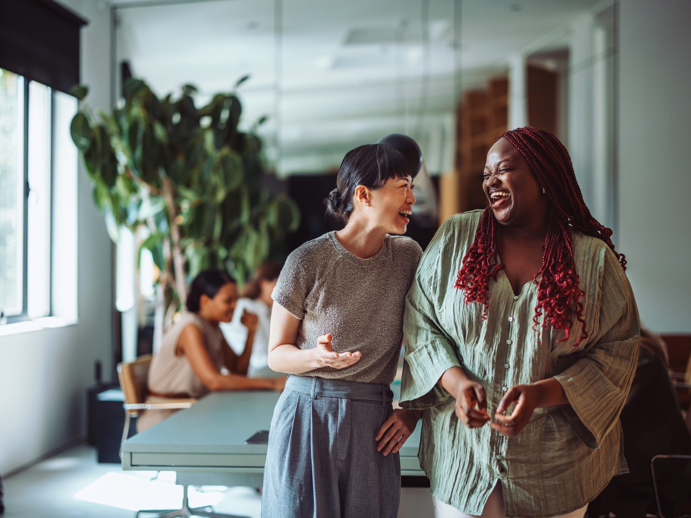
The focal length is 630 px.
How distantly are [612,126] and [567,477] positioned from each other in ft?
17.5

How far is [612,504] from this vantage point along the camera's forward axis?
2.27m

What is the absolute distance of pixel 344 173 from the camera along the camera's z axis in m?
1.57

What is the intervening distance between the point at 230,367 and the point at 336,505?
244cm

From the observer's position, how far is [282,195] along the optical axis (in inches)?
206

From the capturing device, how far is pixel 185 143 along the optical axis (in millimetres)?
4327

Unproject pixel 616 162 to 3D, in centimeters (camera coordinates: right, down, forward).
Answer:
(257, -92, 597)

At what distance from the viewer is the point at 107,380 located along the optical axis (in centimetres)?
532

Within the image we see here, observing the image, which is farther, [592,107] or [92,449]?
[592,107]

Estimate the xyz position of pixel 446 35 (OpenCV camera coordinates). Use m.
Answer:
(0.92, -2.03, 5.73)

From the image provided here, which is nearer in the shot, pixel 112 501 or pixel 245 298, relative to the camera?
pixel 112 501

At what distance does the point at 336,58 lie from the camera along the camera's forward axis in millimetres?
5864

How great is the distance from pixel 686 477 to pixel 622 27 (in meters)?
4.83

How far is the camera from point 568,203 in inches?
53.3

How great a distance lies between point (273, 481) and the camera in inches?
59.6

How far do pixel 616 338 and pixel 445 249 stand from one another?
403mm

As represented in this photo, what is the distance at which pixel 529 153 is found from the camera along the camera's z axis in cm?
132

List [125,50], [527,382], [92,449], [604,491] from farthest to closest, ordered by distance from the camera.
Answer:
1. [125,50]
2. [92,449]
3. [604,491]
4. [527,382]

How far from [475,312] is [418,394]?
23 cm

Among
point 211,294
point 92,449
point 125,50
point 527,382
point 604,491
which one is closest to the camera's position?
point 527,382

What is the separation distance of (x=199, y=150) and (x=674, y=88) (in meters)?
4.52

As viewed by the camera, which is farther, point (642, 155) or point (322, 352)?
point (642, 155)

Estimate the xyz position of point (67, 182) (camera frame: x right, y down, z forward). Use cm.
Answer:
(-212, -58, 482)
